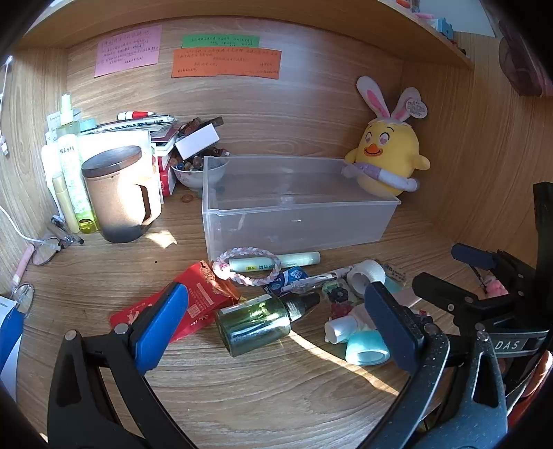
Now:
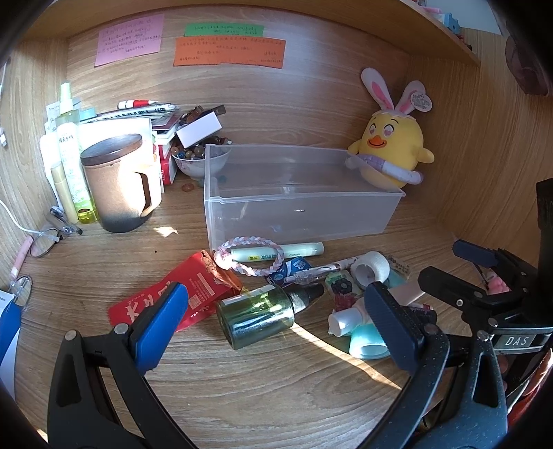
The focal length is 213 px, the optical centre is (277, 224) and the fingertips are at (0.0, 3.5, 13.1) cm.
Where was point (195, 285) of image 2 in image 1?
[194, 295]
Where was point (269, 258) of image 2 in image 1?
[266, 268]
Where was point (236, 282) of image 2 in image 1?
[234, 292]
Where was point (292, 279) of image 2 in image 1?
[289, 289]
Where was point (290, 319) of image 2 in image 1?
[287, 327]
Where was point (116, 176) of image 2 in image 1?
[116, 188]
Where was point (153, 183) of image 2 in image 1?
[153, 195]
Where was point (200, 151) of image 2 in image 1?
[198, 163]
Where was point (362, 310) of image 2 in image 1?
[357, 317]
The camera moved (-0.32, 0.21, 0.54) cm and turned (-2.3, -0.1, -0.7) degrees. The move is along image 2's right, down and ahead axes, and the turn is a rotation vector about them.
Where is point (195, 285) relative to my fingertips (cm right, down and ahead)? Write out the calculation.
Same point in image 1: (194, 295)
Lens distortion: small
Corrected for the turn = (194, 295) rotated by (2.3, 0.1, 0.7) degrees = (195, 285)
Shift in x = 195 - 195 = 0 px, too small to triangulate
Depth ≈ 17.1 cm
Right of the camera ≈ -7.1 cm
Down from the camera ≈ 5.3 cm
From the fingertips = (right, down, depth) - fingertips = (-7.1, 5.3, 17.1) - (0.0, 3.5, 13.1) = (-7.1, 1.8, 4.0) cm
Between the fingers? no
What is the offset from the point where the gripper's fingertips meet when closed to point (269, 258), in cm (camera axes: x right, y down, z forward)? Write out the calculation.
Same point in image 1: (266, 268)
Lens distortion: small
Corrected for the turn = (266, 268) rotated by (2.3, 0.1, 0.7) degrees = (266, 259)
Shift in x = 266 - 269 = -3 px, too small to triangulate
Depth ≈ 23.0 cm
Right of the camera = (x - centre x) × depth / focal length = (269 - 277) × 23.0 / 213 = -0.9 cm
Down from the camera = (y - centre y) × depth / focal length = (258 - 224) × 23.0 / 213 = 3.7 cm
From the fingertips = (right, down, depth) - fingertips = (-0.9, 3.7, 23.0) - (0.0, 3.5, 13.1) = (-0.9, 0.2, 9.9) cm
Between the fingers? no
